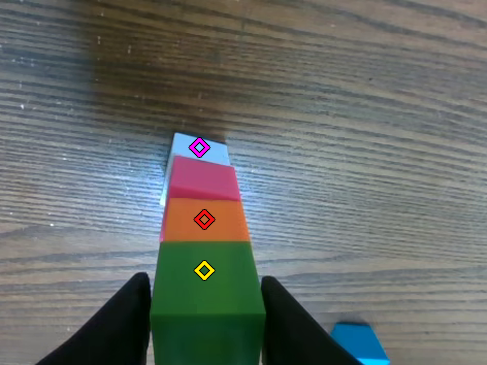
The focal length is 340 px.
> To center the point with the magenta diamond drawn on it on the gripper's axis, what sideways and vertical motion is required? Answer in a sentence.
The planar move that aligns the end effector with the point with the magenta diamond drawn on it is 0.003 m left and 0.018 m up.
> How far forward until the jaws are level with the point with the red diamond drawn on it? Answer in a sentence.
To be level with the point with the red diamond drawn on it, the gripper must still advance 0.017 m.
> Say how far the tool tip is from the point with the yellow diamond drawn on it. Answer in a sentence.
Straight-line range from the fingertips to the point with the yellow diamond drawn on it: 0.014 m.
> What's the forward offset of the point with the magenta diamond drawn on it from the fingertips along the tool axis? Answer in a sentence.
Along where the gripper points, the separation between its tips and the point with the magenta diamond drawn on it is 0.071 m.
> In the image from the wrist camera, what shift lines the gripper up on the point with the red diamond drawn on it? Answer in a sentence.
Pointing the fingers straight at the point with the red diamond drawn on it calls for a shift of 0.000 m right and 0.015 m up.
